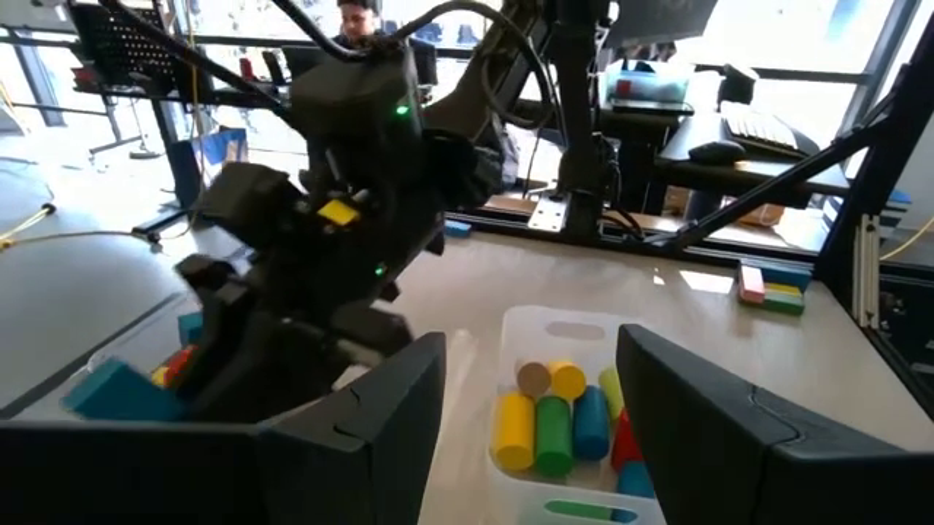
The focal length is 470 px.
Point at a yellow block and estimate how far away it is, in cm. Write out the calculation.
Position in the image: (514, 430)
Edges: (493, 431), (533, 431)
Apparent span = 533 - 493 = 40 px
Physical span: about 3.2 cm
Depth = focal length * physical span / apparent span = 470 * 3.2 / 40 = 37.6 cm
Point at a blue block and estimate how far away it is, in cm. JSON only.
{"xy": [114, 394], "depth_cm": 19.9}
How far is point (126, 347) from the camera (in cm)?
176.5
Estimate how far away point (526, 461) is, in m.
0.369
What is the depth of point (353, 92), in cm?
23.7
